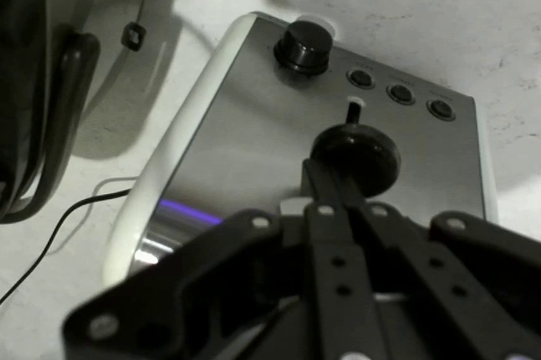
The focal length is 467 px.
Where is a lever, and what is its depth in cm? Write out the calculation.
Pixel: (366, 151)
Endpoints: (333, 126), (395, 182)
Size in the image = sqrt((395 - 333)^2 + (182 - 126)^2) = 84 px
Real size: about 2.9 cm
Depth = focal length * real size / size in the image = 467 * 2.9 / 84 = 16.1 cm
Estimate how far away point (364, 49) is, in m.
0.29
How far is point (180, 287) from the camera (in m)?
0.10
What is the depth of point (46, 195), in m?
0.26
